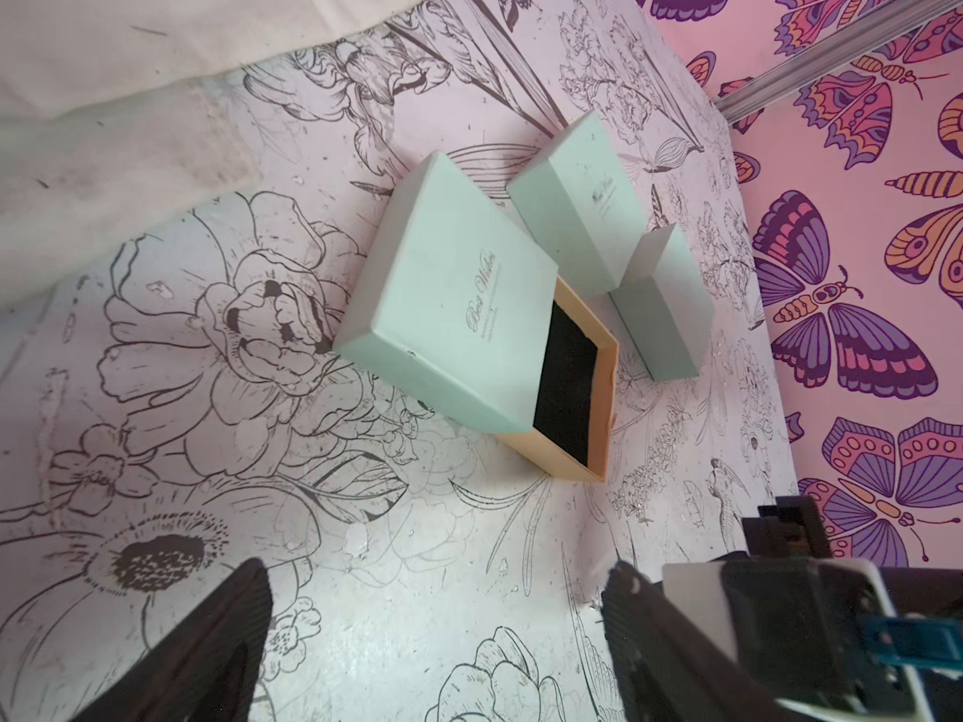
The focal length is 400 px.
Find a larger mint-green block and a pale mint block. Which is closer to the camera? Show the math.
Larger mint-green block: at (573, 194), depth: about 25.2 cm
Pale mint block: at (661, 299), depth: about 30.8 cm
Compare the depths: 25.2 < 30.8
Closer: larger mint-green block
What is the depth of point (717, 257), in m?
0.52
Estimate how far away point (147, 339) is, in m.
0.13
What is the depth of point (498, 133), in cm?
27.3
